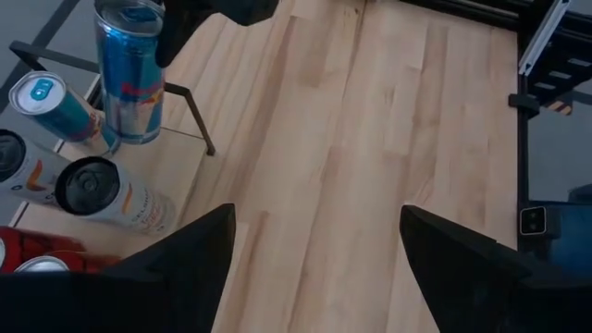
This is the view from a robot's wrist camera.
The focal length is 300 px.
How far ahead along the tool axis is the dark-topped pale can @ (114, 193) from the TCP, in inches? 6 inches
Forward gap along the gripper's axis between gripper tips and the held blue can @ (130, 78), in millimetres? 164 millimetres
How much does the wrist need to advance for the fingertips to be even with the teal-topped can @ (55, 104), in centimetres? 21 centimetres
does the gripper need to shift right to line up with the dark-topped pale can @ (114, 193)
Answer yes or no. no
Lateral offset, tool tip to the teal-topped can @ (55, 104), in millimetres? left by 260 millimetres
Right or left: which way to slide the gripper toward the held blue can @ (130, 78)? left
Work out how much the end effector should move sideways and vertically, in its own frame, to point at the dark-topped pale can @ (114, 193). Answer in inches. left by 7 inches, down by 2 inches
